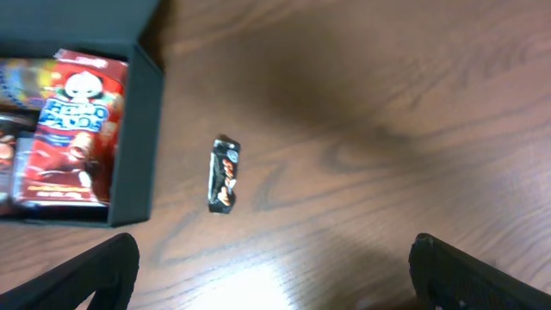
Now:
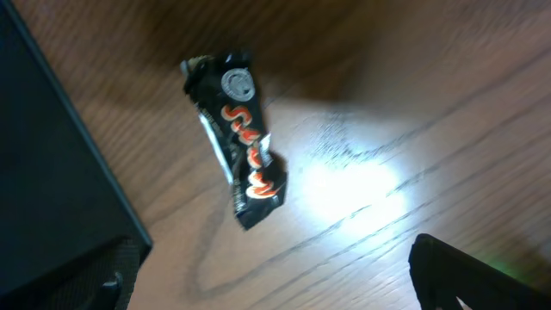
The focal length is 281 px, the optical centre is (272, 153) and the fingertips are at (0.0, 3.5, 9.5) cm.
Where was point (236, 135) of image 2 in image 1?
[224, 170]
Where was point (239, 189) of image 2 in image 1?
[215, 193]
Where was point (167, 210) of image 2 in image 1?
[168, 203]
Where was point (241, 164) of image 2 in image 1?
[220, 183]
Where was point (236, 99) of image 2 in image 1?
[230, 159]
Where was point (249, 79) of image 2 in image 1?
[236, 156]
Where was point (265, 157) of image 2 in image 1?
[229, 190]
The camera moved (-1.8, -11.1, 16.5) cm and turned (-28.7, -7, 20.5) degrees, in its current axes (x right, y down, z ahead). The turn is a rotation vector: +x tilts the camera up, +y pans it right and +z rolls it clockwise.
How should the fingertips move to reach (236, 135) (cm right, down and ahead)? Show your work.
In image 1: (224, 170)
Lens distortion: small
Corrected for the turn = (224, 170) rotated by (28.7, 7, -20.5) degrees = (239, 36)
Parallax in y = 36 - 135 = -99 px
Pixels from centre = 36 - 153 = -117 px
Depth = (focal length × move down - pixels from centre × move ahead) / parallax = (281 × (-11.1) - (-117) × 16.5) / (-99) = (-3119.1 - (-1930.5)) / (-99) = -1188.6 / (-99) = 12.0 cm
Right of the camera = (x - centre x) × depth / focal length = (236 - 272) × 12.0 / 281 = -1.5 cm
Down from the camera = (y - centre y) × depth / focal length = (135 - 153) × 12.0 / 281 = -0.8 cm
Offset = (right, down, depth) - fingertips = (-1.5, -0.8, 12.0) - (0.0, 3.5, 9.5) = (-1.5, -4.3, 2.5) cm
Between the fingers? no
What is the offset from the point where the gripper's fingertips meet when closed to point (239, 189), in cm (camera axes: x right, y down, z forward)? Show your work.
In image 1: (215, 193)
Lens distortion: small
Corrected for the turn = (215, 193) rotated by (28.7, 7, -20.5) degrees = (241, 63)
Parallax in y = 63 - 189 = -126 px
Pixels from centre = 63 - 153 = -90 px
Depth = (focal length × move down - pixels from centre × move ahead) / parallax = (281 × (-11.1) - (-90) × 16.5) / (-126) = (-3119.1 - (-1485)) / (-126) = -1634.1 / (-126) = 13.0 cm
Right of the camera = (x - centre x) × depth / focal length = (239 - 272) × 13.0 / 281 = -1.5 cm
Down from the camera = (y - centre y) × depth / focal length = (189 - 153) × 13.0 / 281 = 1.7 cm
Offset = (right, down, depth) - fingertips = (-1.5, 1.7, 13.0) - (0.0, 3.5, 9.5) = (-1.5, -1.8, 3.5) cm
Between the fingers? no
